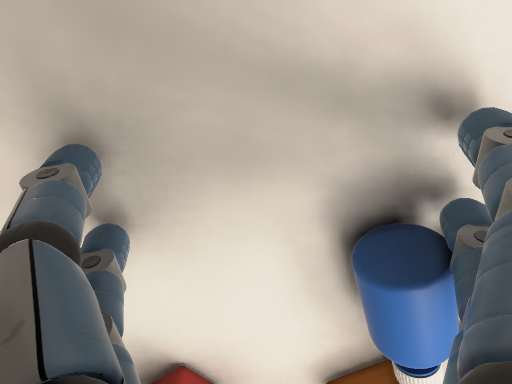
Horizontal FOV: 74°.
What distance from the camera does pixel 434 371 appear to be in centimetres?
16.4

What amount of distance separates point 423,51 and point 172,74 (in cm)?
9.1

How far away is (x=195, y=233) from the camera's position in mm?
163

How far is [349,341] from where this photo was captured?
0.659 feet

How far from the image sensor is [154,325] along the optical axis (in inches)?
7.79

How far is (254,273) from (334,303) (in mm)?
49

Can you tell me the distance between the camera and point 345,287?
7.05 inches

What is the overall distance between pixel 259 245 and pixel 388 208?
6.3 cm

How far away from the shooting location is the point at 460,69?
0.123 m

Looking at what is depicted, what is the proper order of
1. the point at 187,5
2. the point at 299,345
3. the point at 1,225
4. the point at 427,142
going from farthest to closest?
the point at 299,345 → the point at 1,225 → the point at 427,142 → the point at 187,5

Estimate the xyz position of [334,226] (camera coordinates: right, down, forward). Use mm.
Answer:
(37, 16, 159)

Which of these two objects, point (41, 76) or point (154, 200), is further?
point (154, 200)

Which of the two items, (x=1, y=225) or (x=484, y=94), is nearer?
(x=484, y=94)

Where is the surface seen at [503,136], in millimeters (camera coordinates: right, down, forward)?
(71, -16, 97)

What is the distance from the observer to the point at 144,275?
17.8 centimetres

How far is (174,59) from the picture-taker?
124mm

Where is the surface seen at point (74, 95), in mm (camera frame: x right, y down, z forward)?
(-70, -37, 131)

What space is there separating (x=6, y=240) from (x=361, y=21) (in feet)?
0.400

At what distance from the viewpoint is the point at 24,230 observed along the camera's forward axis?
7.8cm

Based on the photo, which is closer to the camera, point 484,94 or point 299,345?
point 484,94

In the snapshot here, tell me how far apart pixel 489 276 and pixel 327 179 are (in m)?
0.092

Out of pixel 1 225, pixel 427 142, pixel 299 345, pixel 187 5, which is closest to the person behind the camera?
pixel 187 5
